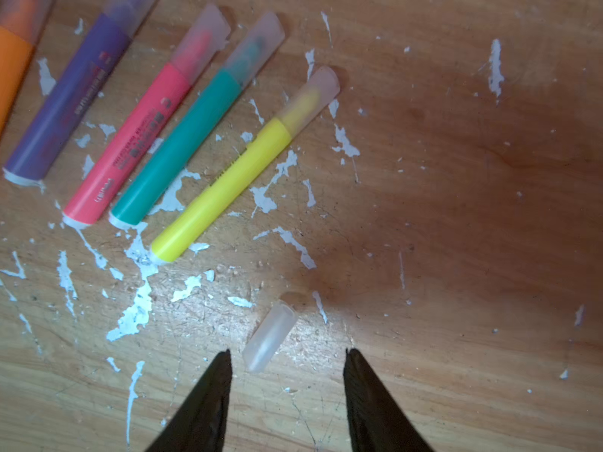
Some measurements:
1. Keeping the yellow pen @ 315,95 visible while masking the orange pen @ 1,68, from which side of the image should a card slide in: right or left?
left
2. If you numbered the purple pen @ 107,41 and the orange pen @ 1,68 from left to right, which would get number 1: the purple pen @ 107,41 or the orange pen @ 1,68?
the orange pen
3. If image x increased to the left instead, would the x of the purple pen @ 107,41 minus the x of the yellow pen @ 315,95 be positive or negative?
positive
